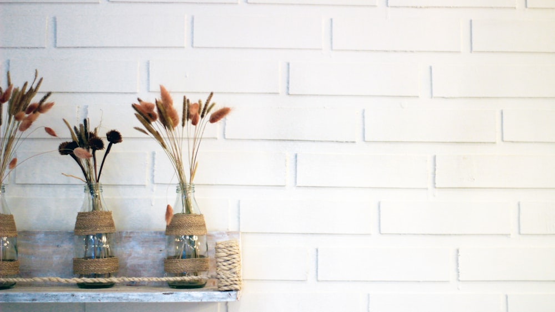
measured depth of the tall glass vase at pixel (186,241): 5 ft
measured depth of the painted brick at pixel (435,302): 5 ft
lens-to-dried flower bouquet at pixel (185,202) distance: 5 ft
the rope wrapping at pixel (228,266) z-depth: 5 ft
est. distance the dried thistle flower at pixel (87,149) to the painted brick at pixel (435,302): 2 ft
camera range to the spot at pixel (261,124): 5 ft
